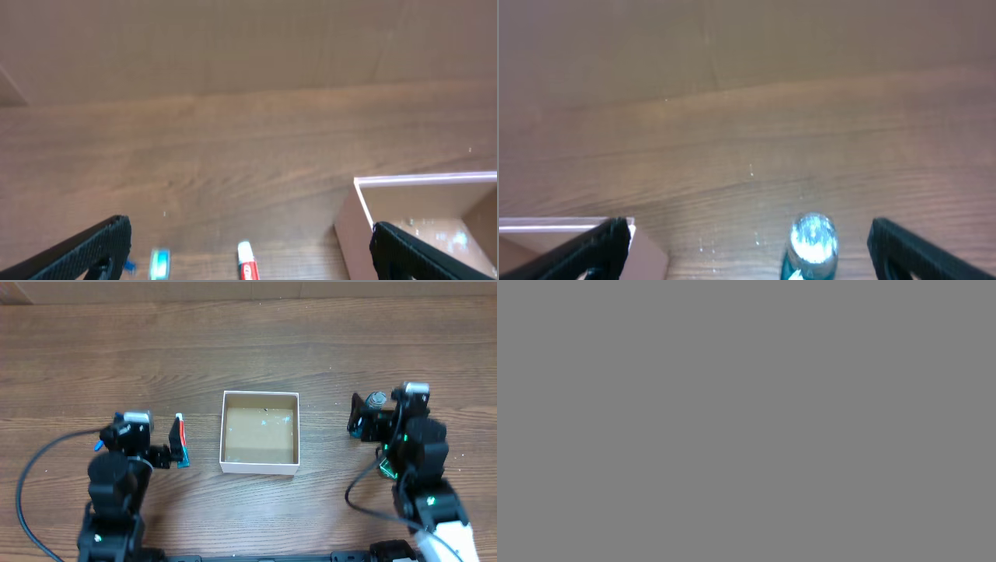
Of the blue bottle at (x=814, y=241) and point (x=557, y=138), the more distant from the viewpoint is point (x=557, y=138).
The Euclidean distance from the blue bottle at (x=814, y=241) to point (x=806, y=108) measures 36.4 cm.
The nearer to the camera, of point (x=629, y=51) and point (x=783, y=147), is point (x=783, y=147).
In this image, the depth of point (x=927, y=137) is roughly 40.4 cm.
In this image, the depth of point (x=806, y=108) is roughly 49.0 cm.
The camera is separated from point (x=689, y=156) by 45.1 cm.
